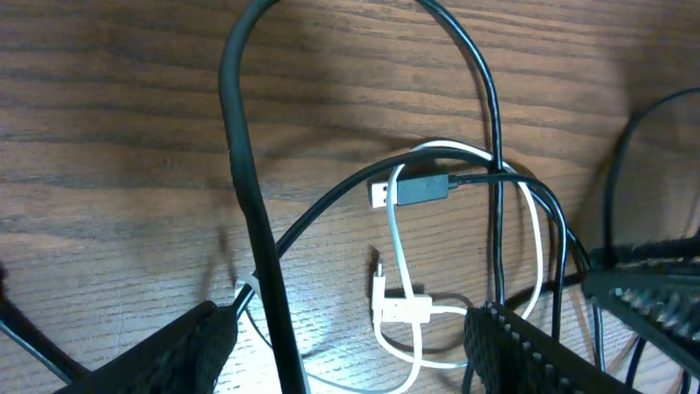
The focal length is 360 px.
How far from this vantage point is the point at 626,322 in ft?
0.630

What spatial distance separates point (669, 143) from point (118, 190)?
1.129 ft

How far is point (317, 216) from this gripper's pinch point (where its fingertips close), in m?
0.073

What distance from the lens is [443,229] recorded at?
0.622 ft

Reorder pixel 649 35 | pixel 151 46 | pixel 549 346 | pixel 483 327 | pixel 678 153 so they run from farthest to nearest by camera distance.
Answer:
pixel 678 153
pixel 649 35
pixel 151 46
pixel 483 327
pixel 549 346

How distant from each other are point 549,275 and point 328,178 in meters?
0.157

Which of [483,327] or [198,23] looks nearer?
[483,327]

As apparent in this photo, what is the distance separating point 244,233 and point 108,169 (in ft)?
0.184

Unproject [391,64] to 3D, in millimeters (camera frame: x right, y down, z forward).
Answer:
(18, -65, 171)

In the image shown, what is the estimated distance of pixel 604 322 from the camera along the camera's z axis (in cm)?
24.5

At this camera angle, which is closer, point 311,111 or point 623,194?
point 311,111

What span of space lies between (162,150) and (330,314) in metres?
0.103

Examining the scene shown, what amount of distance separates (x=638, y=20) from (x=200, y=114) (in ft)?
0.917

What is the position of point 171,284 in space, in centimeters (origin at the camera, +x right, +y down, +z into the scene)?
(-7.4, 3.5, 14.4)

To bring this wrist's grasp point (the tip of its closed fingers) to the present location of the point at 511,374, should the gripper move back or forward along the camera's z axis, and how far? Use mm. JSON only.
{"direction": "back", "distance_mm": 17}

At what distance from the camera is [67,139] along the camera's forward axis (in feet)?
0.418

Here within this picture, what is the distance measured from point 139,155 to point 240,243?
5.2cm

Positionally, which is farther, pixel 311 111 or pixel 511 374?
pixel 311 111

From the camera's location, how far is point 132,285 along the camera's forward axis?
139mm

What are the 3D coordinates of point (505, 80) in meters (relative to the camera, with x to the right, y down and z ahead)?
(0.085, -0.065, 0.197)

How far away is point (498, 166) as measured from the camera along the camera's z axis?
19.5 cm

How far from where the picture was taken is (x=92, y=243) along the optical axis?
13.3cm

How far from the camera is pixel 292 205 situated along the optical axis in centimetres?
15.9

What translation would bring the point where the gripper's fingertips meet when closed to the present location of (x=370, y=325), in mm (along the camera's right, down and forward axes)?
(10, 31, 83)

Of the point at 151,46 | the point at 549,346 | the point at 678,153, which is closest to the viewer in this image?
the point at 549,346

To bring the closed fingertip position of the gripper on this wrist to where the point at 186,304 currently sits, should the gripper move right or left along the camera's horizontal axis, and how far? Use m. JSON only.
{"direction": "left", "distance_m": 0.068}

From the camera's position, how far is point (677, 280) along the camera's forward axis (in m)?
0.170
